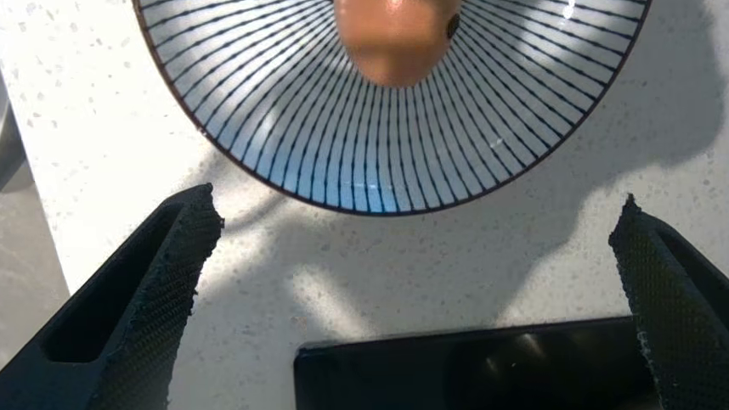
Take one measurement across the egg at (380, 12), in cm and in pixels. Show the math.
True size ≈ 4.1 cm
Edges: (335, 12), (458, 12)
Size in pixels = 458 − 335 = 123 px
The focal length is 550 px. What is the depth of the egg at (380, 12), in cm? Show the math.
Depth = focal length × true size / size in pixels = 550 × 4.1 / 123 = 18.3 cm
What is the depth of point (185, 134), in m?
0.231
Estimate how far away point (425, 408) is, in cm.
32.6
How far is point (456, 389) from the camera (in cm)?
32.3
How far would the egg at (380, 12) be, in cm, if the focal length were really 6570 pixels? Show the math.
Depth = focal length × true size / size in pixels = 6570 × 4.1 / 123 = 219.0 cm
